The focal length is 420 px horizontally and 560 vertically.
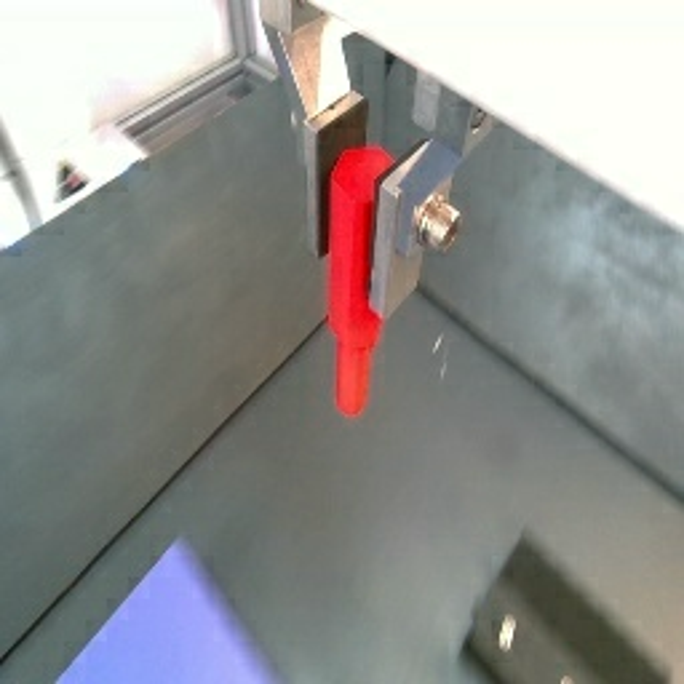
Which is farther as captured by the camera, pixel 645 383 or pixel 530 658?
pixel 645 383

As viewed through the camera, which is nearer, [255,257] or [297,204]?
[255,257]

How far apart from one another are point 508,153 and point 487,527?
31.5 cm

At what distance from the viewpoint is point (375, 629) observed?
0.353 meters

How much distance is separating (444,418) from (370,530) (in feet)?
0.412

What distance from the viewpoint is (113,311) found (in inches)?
15.12

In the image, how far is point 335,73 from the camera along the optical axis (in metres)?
0.126

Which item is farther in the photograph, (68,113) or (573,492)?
(68,113)

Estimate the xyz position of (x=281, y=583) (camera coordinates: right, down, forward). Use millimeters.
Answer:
(-46, 159, 370)

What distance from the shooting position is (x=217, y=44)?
0.885m

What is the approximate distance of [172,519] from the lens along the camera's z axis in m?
0.399

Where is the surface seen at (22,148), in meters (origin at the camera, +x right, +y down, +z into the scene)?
(-0.319, -0.151, 0.424)

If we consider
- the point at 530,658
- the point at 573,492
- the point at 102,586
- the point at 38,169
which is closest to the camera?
the point at 530,658

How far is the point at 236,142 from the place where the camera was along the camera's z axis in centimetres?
44.7

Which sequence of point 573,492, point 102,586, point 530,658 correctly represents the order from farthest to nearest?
point 573,492 > point 102,586 > point 530,658

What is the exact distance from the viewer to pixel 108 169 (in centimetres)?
50.2

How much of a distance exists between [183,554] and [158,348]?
0.500 feet

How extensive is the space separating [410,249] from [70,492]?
376 millimetres

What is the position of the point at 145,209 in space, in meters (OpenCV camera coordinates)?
(-0.180, -0.097, 0.398)

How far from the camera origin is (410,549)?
384mm

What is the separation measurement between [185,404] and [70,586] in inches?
6.01

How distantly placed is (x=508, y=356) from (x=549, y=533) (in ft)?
0.497

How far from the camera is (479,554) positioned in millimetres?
382
